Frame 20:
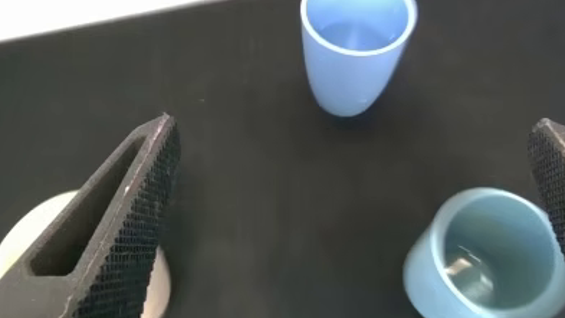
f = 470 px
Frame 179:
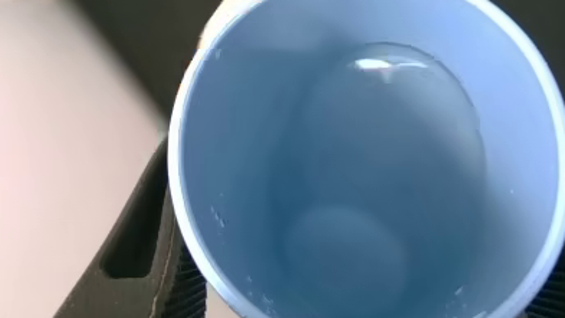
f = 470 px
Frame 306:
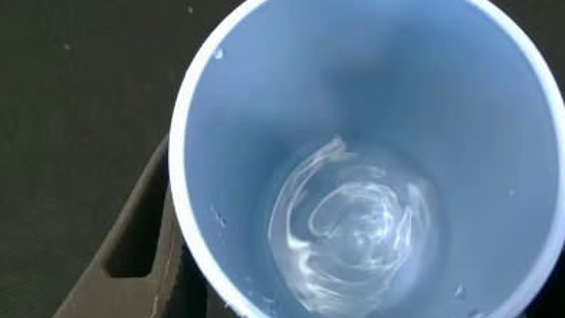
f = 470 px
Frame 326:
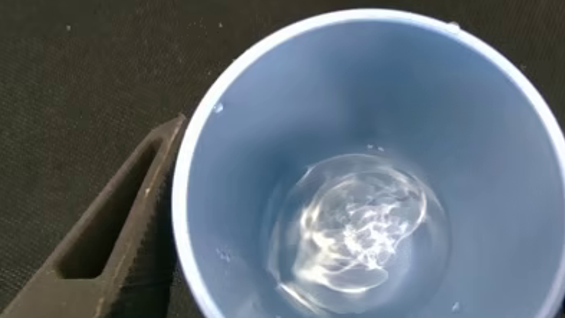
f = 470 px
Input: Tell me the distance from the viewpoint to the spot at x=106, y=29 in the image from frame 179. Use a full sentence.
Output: The distance from the camera to the spot at x=106, y=29 in the image from frame 179 is 18.3 in.
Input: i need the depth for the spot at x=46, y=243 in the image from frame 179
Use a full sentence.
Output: The camera is separated from the spot at x=46, y=243 in the image from frame 179 by 14.5 in.
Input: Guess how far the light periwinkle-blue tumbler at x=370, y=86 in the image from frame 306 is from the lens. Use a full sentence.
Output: Judging by eye, the light periwinkle-blue tumbler at x=370, y=86 in the image from frame 306 is 4.4 in from the camera.
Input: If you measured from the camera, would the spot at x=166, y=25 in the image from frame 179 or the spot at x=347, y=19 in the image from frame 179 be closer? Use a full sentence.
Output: Looking at the spot at x=166, y=25 in the image from frame 179 and the spot at x=347, y=19 in the image from frame 179, what sits nearer the lens is the spot at x=347, y=19 in the image from frame 179.
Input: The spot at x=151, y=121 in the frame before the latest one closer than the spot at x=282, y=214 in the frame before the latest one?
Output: no
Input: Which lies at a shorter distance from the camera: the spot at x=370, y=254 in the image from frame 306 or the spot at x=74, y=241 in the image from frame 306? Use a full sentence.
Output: Depth-wise, of the spot at x=370, y=254 in the image from frame 306 and the spot at x=74, y=241 in the image from frame 306, the nearer is the spot at x=370, y=254 in the image from frame 306.
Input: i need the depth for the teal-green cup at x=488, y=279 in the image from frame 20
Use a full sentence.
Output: Measured from the camera, the teal-green cup at x=488, y=279 in the image from frame 20 is 12.7 in away.
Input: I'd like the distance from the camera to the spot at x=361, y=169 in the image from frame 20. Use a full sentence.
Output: The camera sees the spot at x=361, y=169 in the image from frame 20 at a depth of 14.5 in.
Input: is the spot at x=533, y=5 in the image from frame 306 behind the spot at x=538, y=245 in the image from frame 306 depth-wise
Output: yes
